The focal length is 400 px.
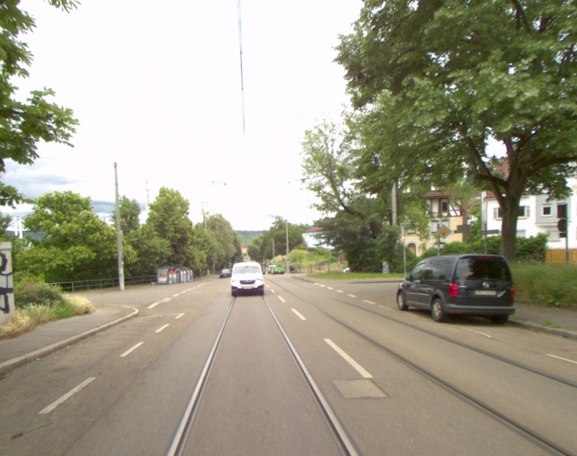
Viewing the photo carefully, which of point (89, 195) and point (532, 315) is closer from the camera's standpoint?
point (532, 315)

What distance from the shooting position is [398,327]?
34.7 ft

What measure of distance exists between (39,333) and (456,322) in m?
11.4

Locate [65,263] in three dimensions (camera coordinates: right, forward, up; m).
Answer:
(-18.41, 30.91, -2.89)

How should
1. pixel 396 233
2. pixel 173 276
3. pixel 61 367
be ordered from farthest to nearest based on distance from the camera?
pixel 173 276, pixel 396 233, pixel 61 367

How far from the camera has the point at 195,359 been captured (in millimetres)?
7159

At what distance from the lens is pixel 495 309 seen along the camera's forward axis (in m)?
10.3

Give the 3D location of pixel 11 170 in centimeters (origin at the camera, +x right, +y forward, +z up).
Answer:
(-422, 576, 88)

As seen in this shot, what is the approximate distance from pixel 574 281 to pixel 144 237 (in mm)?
38844

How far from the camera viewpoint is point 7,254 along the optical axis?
34.1ft

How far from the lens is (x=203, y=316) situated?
13943 millimetres

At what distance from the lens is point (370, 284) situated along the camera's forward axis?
94.9 ft

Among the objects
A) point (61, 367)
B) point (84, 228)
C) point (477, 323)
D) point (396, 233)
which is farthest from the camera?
point (84, 228)

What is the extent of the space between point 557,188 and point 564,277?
853cm

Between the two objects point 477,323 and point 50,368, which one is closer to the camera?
point 50,368

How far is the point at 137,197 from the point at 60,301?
33314 millimetres

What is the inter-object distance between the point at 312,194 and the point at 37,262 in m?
28.0

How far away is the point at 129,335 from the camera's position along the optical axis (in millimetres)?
10361

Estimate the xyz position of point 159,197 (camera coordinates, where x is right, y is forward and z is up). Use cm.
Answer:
(-1934, 5849, 447)

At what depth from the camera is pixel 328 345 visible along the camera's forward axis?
27.6ft

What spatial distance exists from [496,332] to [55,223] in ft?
114

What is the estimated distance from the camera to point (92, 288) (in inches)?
1432
